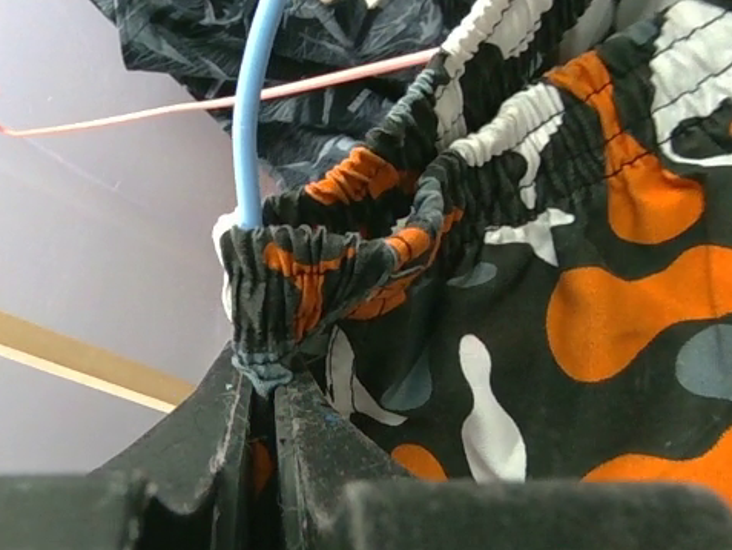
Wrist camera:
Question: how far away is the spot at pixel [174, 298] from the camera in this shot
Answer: around 30.5 inches

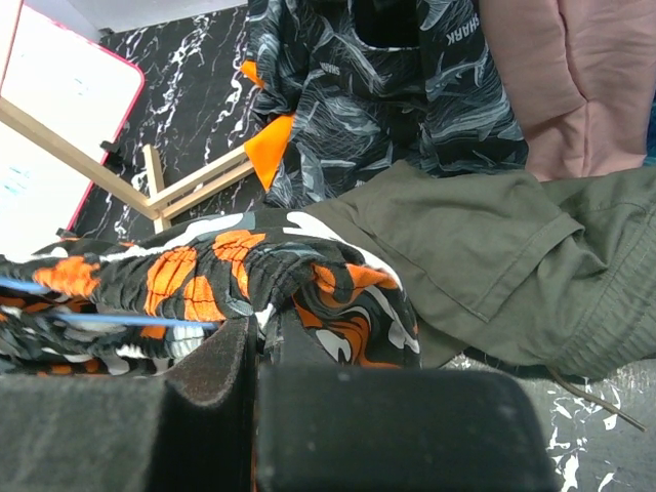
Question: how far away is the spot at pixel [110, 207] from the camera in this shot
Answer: around 26.8 inches

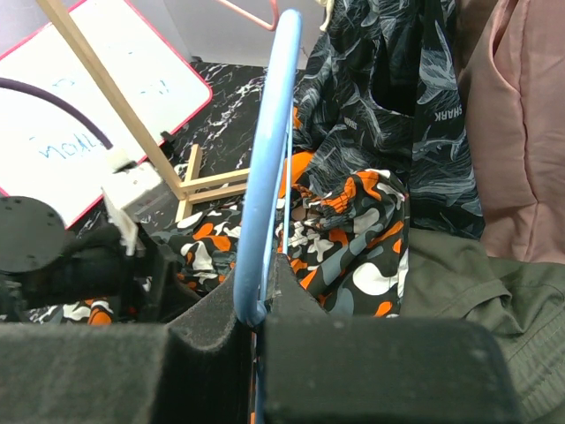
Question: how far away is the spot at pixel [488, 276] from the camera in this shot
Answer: around 14.1 inches

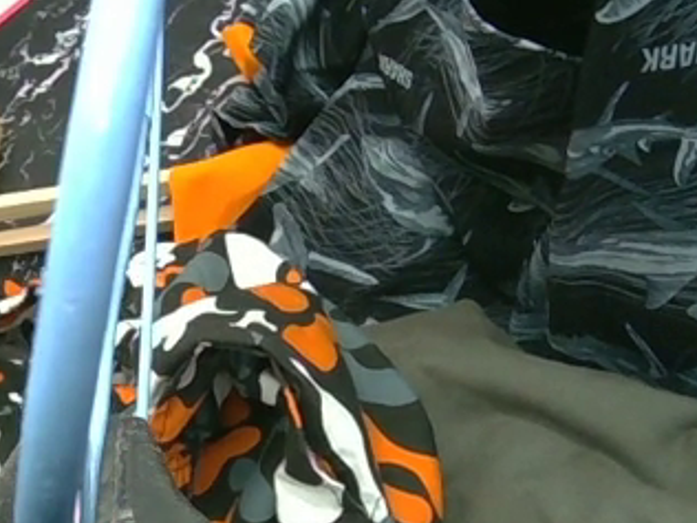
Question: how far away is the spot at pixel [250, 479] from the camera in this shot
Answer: around 14.7 inches

